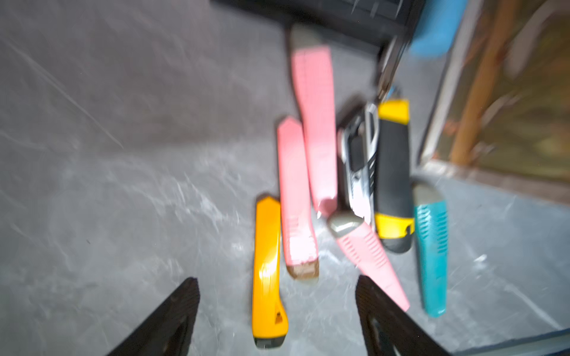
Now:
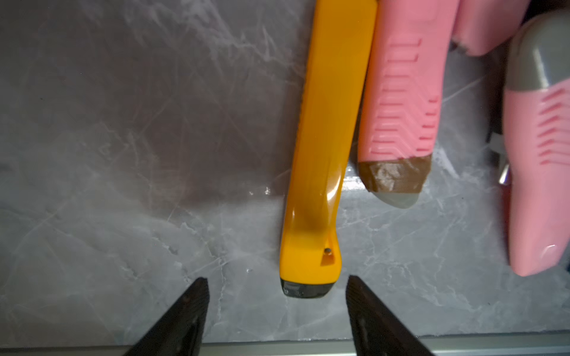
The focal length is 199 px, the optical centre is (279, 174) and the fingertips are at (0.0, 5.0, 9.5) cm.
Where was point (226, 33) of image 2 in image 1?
[220, 214]
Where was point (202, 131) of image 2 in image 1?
[207, 255]
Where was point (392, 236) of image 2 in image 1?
[317, 300]
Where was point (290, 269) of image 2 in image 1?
[258, 328]
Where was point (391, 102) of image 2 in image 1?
[293, 239]
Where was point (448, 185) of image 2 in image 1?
[337, 268]
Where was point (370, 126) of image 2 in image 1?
[287, 249]
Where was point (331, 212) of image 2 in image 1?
[276, 289]
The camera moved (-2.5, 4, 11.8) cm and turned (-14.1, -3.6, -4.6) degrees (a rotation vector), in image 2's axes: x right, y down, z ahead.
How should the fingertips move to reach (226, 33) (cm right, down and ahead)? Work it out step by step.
In image 1: (220, 214)
Lens distortion: small, but non-square pixels can throw off triangulation
Estimated depth ≈ 8.6 cm
Right of the camera ≈ -2.3 cm
Down from the camera ≈ -5.7 cm
Offset = (right, down, depth) - fingertips = (-2.3, -5.7, 8.6) - (0.0, 5.0, 9.5) = (-2.3, -10.7, -0.9) cm
Is that point where the fingertips would close? no
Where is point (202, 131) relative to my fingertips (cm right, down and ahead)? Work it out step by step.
In image 1: (207, 255)
Lens distortion: small, but non-square pixels can throw off triangulation
Estimated depth ≈ 10.3 cm
Right of the camera = (x - centre x) · depth / focal length = (202 - 279) · 10.3 / 199 = -4.0 cm
Down from the camera = (y - centre y) · depth / focal length = (131 - 174) · 10.3 / 199 = -2.2 cm
Offset = (right, down, depth) - fingertips = (-4.0, -2.2, 10.3) - (0.0, 5.0, 9.5) = (-4.0, -7.2, 0.8) cm
Is that point where the fingertips would close? no
